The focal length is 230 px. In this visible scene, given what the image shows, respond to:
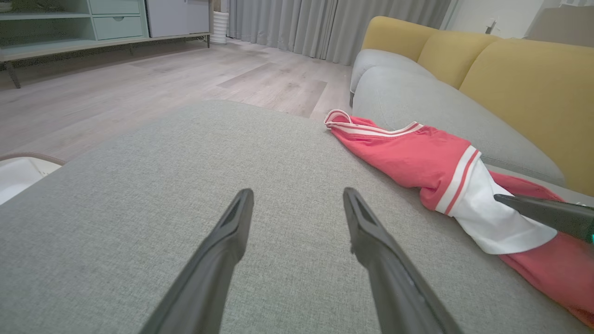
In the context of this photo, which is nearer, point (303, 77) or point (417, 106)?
point (417, 106)

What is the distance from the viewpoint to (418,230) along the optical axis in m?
0.236

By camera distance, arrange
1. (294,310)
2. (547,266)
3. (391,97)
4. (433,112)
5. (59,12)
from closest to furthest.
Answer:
(294,310), (547,266), (433,112), (391,97), (59,12)

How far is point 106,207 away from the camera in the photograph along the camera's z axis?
0.208 meters

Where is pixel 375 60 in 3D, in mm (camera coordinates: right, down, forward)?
(580, -864, 1657)

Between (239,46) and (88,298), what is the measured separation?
3502mm

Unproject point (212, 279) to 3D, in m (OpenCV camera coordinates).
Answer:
(-0.024, 0.029, 0.064)

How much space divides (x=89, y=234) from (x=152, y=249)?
5.8cm

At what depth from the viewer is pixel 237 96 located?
151.2 cm

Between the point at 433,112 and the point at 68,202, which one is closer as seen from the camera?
the point at 68,202

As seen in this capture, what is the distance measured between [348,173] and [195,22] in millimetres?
2724

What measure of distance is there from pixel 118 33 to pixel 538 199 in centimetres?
226.1

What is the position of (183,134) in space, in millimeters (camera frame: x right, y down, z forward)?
(-167, -62, 330)

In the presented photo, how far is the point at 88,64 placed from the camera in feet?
5.043

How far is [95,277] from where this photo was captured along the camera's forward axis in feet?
0.524

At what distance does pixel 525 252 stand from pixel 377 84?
949mm

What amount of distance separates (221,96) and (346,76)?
1791 millimetres

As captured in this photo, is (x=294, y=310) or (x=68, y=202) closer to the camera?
(x=294, y=310)

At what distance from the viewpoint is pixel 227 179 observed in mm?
258

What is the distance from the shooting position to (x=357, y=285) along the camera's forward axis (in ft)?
0.603

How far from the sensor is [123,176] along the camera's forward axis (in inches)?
9.57

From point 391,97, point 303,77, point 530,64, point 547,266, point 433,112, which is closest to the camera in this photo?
point 547,266

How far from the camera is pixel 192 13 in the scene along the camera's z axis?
215.7cm
